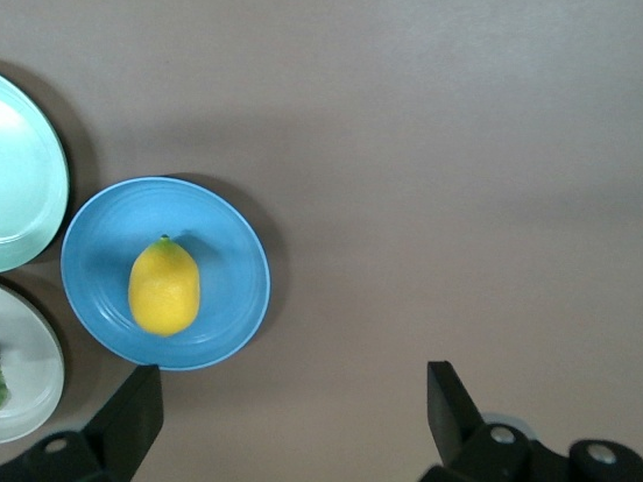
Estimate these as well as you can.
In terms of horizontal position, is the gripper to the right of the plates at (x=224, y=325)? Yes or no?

yes

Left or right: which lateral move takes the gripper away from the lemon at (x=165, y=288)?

right

